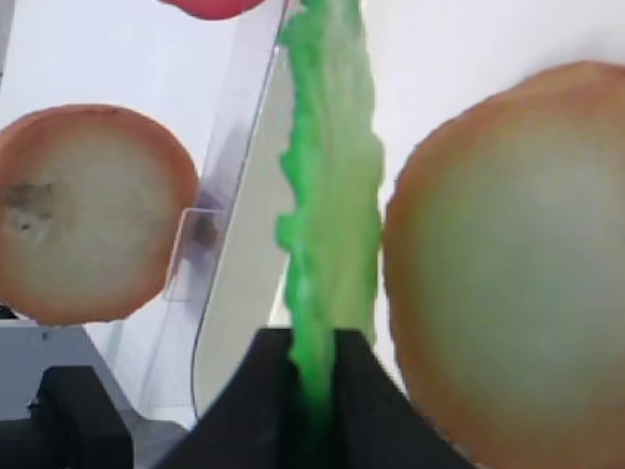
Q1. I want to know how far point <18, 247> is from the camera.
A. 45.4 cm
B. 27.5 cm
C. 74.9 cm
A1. B. 27.5 cm

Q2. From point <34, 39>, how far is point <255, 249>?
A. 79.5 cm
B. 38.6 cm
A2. B. 38.6 cm

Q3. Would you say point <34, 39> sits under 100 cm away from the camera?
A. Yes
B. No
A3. A. Yes

